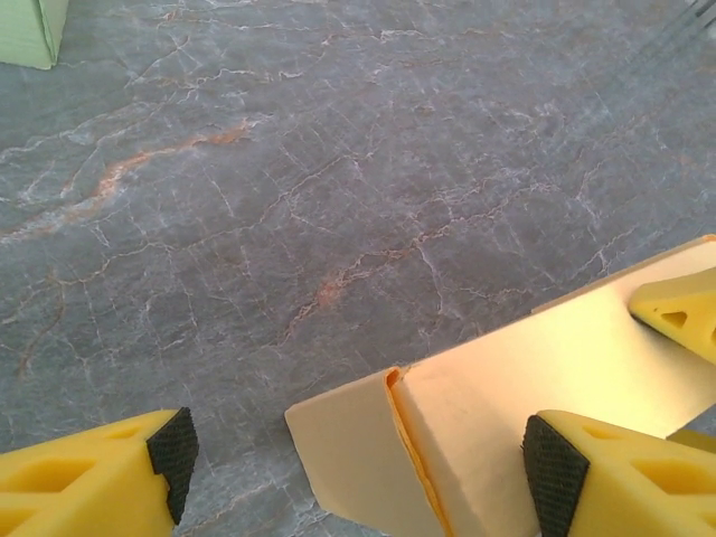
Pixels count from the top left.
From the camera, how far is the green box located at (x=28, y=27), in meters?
~0.194 meters
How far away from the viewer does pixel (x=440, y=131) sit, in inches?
~11.5 inches
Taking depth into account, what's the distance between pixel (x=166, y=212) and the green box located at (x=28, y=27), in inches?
~3.9 inches
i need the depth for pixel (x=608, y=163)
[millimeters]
~343 millimeters
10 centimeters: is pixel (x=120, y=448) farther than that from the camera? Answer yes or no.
No
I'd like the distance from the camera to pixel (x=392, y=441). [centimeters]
~10.1 centimeters
